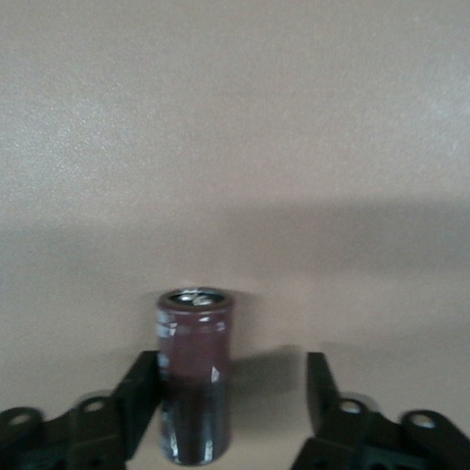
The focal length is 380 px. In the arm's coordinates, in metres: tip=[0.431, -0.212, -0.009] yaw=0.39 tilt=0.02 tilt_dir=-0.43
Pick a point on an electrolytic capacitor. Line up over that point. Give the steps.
Electrolytic capacitor: pixel (194, 388)
Where the gripper would land: (231, 382)
Offset right in the picture ≈ -0.011 m
Offset up in the picture ≈ 0.013 m
Picture right, in the arm's axes = (cos(yaw), sin(yaw)) = (cos(0.39), sin(0.39)) = (0.925, 0.380)
Picture up, in the arm's axes = (-sin(yaw), cos(yaw)) = (-0.380, 0.925)
Move = offset right × picture right + offset up × picture up = -0.011 × (0.925, 0.380) + 0.013 × (-0.380, 0.925) = (-0.015, 0.008) m
Goal = tip + move = (0.431, -0.212) + (-0.015, 0.008) = (0.416, -0.204) m
Length of the move = √((-0.015)² + 0.008²) = 0.017 m
Lined up before the move (within 0.02 m)? 0.017 < 0.02, so yes
